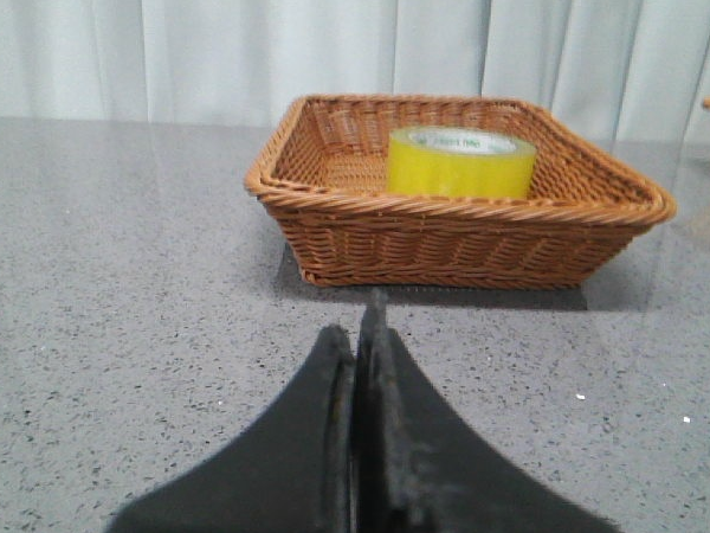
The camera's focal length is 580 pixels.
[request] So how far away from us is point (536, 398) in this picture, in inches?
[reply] 10.4 inches
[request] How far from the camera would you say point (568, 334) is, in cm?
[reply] 31.4 centimeters
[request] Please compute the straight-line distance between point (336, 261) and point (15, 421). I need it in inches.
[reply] 6.7 inches
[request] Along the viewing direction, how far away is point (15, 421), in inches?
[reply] 9.5 inches
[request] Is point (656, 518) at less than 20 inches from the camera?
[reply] Yes
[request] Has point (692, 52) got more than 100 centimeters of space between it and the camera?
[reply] No
